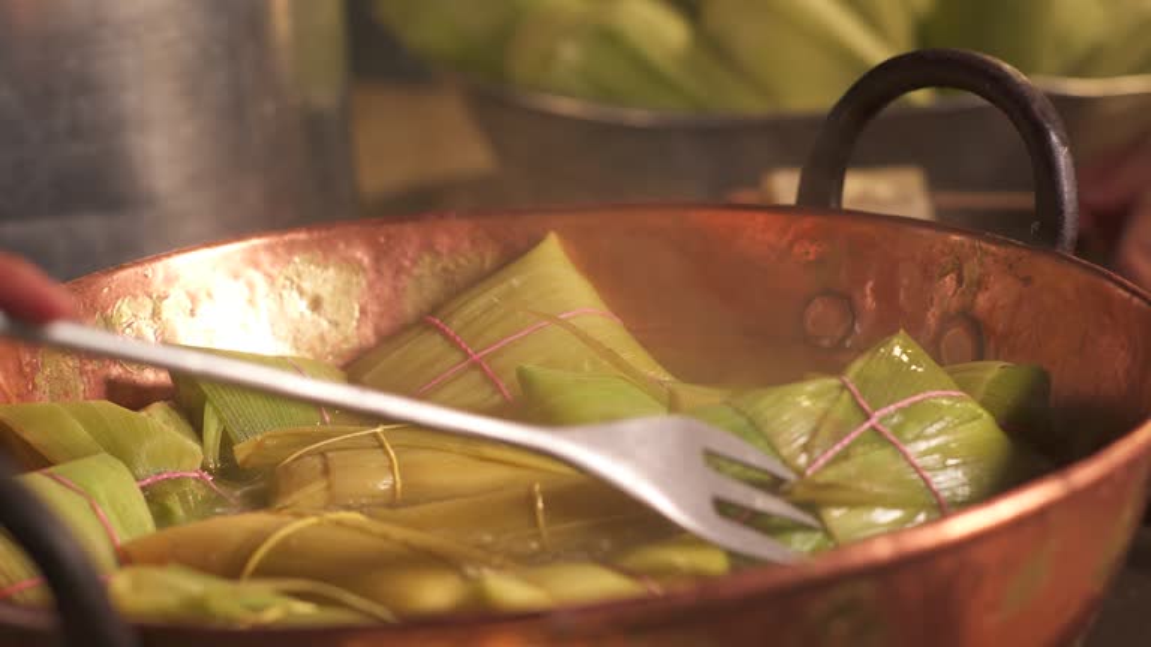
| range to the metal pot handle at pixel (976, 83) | 745 mm |
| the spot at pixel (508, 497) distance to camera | 670 mm |
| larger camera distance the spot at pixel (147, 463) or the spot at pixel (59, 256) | the spot at pixel (59, 256) |
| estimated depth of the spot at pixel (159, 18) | 995 mm |
